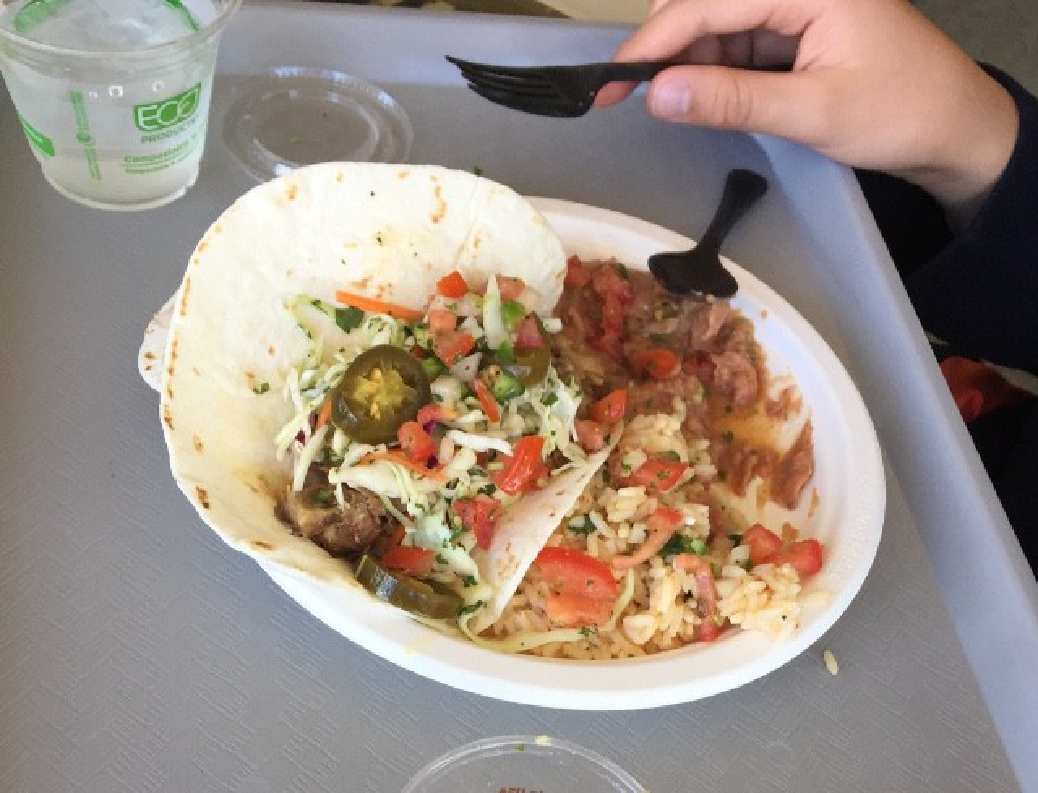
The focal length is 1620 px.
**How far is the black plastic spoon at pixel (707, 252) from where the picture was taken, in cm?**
69.0 centimeters

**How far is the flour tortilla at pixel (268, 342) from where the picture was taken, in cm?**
61.0 centimeters

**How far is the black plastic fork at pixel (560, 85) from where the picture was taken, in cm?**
67.4 centimeters

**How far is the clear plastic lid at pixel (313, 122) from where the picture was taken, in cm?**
73.5 centimeters

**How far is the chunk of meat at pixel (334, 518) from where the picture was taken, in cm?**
57.3 centimeters

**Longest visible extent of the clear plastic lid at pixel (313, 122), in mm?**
84 millimeters

